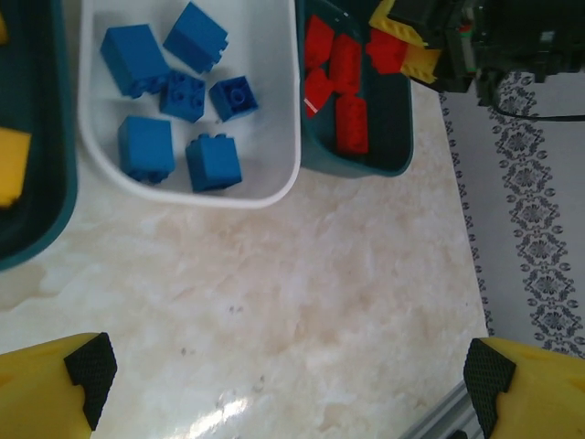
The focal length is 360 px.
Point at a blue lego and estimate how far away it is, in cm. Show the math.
Position in the image: (131, 50)
Edge pixels: (111, 71), (159, 47)
Apparent size = √((159 − 111)² + (71 − 47)²) = 54 px
Actual size ≈ 4.1 cm
Distance from the camera = focal length × actual size ÷ apparent size = 360 × 4.1 ÷ 54 = 27.3 cm
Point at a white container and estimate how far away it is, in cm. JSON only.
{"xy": [260, 52], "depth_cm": 34.2}
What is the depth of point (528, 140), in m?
0.567
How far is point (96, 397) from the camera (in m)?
0.087
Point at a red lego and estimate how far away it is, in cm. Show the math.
Position in the image: (320, 37)
Edge pixels: (315, 68), (322, 20)
Apparent size = √((322 − 315)² + (68 − 20)²) = 49 px
Actual size ≈ 5.2 cm
Distance from the camera = focal length × actual size ÷ apparent size = 360 × 5.2 ÷ 49 = 38.2 cm
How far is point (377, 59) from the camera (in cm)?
32.0
